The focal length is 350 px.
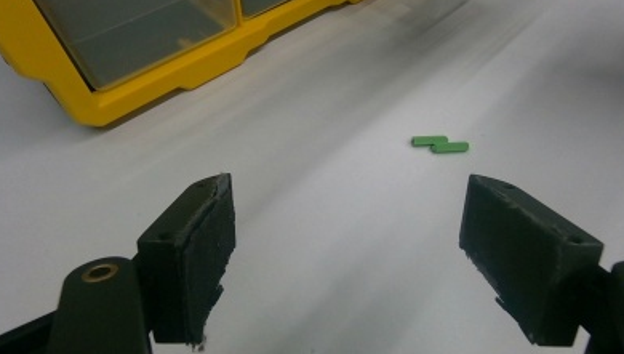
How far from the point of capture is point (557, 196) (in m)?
0.221

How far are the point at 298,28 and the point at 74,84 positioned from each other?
189 millimetres

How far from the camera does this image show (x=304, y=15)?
310 millimetres

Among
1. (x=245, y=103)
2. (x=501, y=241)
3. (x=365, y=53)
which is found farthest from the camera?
(x=365, y=53)

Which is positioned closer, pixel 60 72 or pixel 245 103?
pixel 60 72

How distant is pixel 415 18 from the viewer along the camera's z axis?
33.5 centimetres

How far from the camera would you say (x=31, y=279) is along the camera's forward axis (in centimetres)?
18.4

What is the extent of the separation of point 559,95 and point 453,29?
110 millimetres

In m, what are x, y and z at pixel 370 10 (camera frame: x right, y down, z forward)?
(0.058, -0.164, 0.339)

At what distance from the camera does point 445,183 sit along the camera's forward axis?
0.225m

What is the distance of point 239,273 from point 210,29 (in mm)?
181

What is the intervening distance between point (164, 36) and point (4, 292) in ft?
0.572

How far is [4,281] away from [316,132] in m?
0.196

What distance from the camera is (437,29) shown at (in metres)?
0.324

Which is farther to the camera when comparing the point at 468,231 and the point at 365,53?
the point at 365,53

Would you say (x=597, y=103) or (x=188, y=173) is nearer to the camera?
(x=188, y=173)

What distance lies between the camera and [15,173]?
22.1 cm

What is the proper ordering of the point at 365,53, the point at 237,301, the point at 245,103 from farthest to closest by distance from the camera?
the point at 365,53 → the point at 245,103 → the point at 237,301

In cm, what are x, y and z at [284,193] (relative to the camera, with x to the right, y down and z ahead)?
(-1.7, 1.0, 21.8)

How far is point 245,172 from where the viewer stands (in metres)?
0.226

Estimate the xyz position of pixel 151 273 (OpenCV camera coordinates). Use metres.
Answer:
(-0.030, 0.018, 0.066)

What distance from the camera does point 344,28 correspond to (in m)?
0.320

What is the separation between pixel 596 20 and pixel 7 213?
1.702 feet
